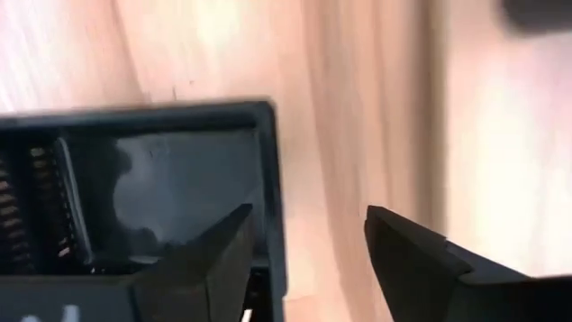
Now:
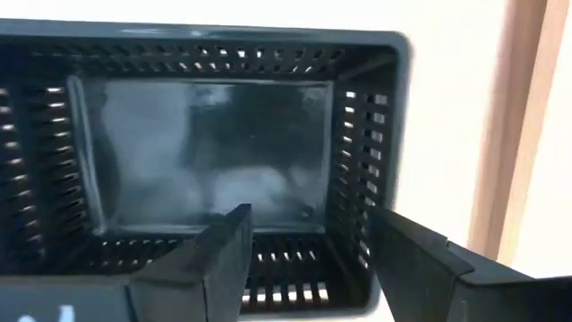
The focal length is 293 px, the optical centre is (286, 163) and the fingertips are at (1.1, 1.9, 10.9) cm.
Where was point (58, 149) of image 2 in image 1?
[52, 196]
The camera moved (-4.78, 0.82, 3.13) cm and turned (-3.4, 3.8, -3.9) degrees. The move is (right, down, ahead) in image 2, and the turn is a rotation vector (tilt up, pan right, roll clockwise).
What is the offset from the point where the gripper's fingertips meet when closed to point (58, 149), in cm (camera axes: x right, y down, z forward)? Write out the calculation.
In image 1: (52, 196)
Lens distortion: small
Corrected for the turn = (52, 196) rotated by (3.4, -3.8, 3.9) degrees = (18, 162)
Disparity in x = 18 − 58 = -40 px
Pixels from centre = 18 − 286 = -268 px
Depth = (focal length × move right − pixels from centre × move ahead) ÷ disparity = (293 × (-4.78) − (-268) × 3.13) ÷ (-40) = (-1400.54 − (-838.84)) ÷ (-40) = -561.7 ÷ (-40) = 14.0 cm
Right of the camera ≈ -11.1 cm
Down from the camera ≈ -0.7 cm
From the fingertips = (right, down, depth) − fingertips = (-11.1, -0.7, 14.0) − (1.1, 1.9, 10.9) = (-12.2, -2.6, 3.1) cm
Between the fingers? no
